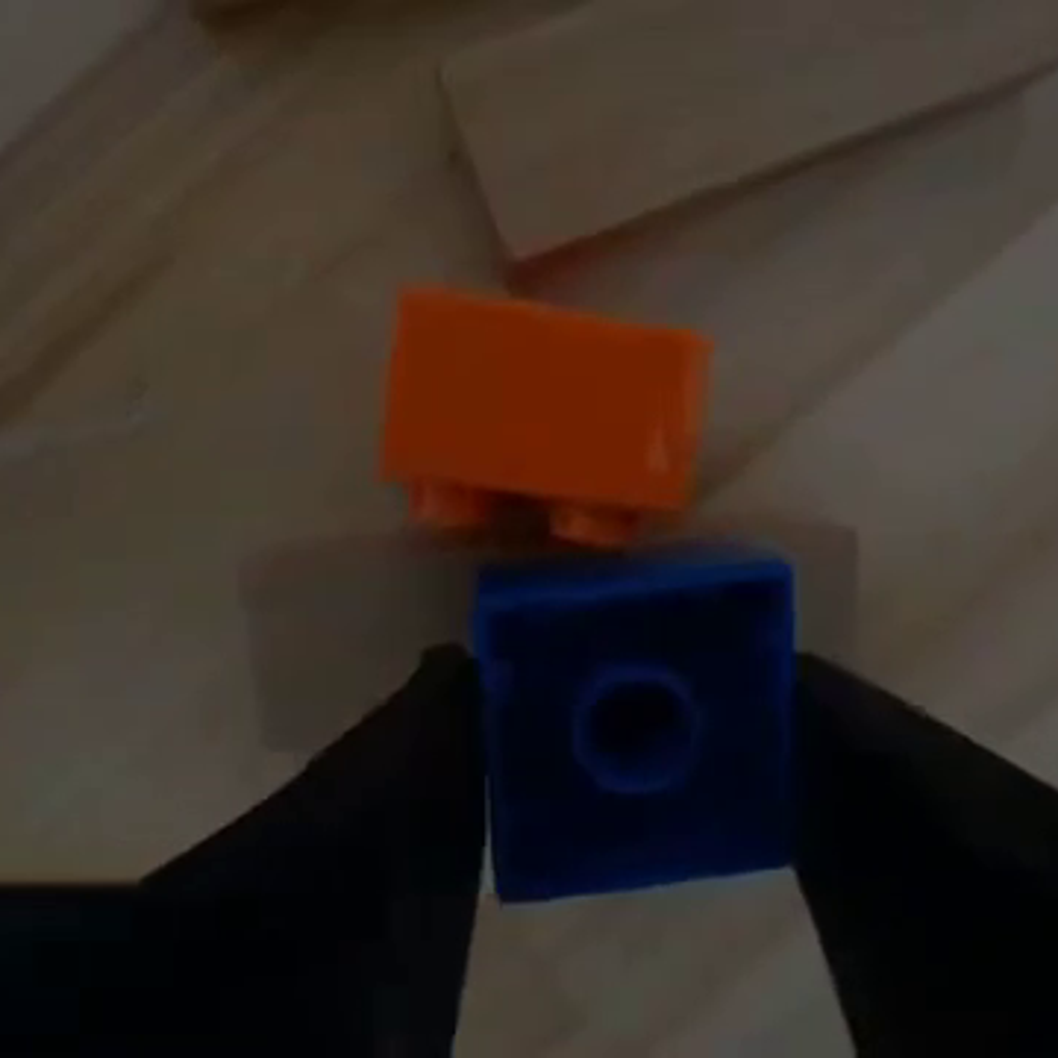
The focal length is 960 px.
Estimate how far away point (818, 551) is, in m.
0.129
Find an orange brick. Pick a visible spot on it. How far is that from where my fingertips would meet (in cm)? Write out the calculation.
Where the fingertips would meet: at (644, 704), depth ≈ 11.0 cm
Orange brick: at (542, 412), depth ≈ 9.3 cm
Ahead = object depth − fingertip depth = 9.3 − 11.0 = -1.7 cm
Right of the fingertips ≈ -1.1 cm
Down from the fingertips ≈ -3.1 cm
Total distance = √(ahead² + right² + down²) = √((-1.7)² + (-1.1)² + (-3.1)²) = 3.7 cm
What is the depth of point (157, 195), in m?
0.117
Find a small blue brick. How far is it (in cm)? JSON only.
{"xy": [633, 721], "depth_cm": 9.8}
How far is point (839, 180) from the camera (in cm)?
12.3
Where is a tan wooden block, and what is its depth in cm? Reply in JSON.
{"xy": [742, 107], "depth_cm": 10.7}
